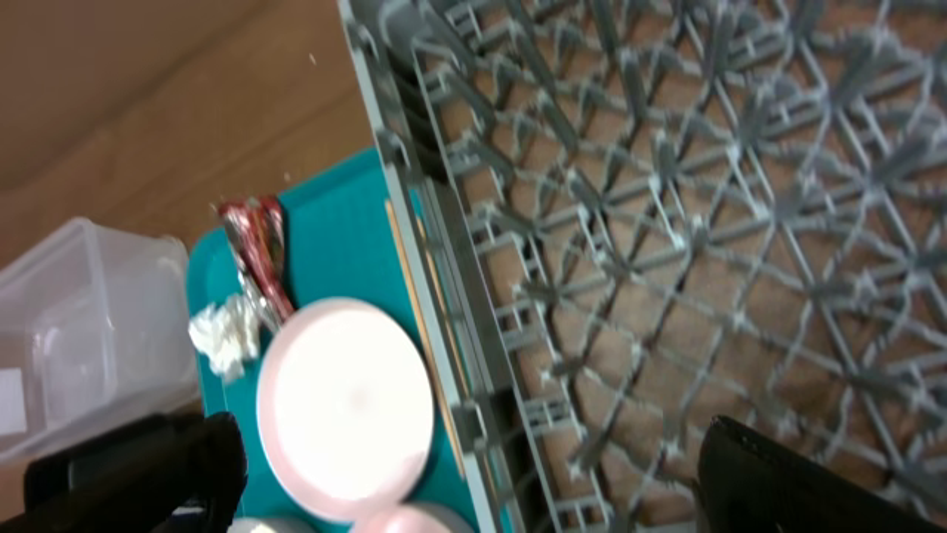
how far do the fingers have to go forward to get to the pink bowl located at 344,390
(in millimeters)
approximately 273 millimeters
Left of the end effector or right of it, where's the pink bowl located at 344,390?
left
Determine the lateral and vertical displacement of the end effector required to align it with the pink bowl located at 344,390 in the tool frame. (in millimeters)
left by 114 millimeters / down by 210 millimeters
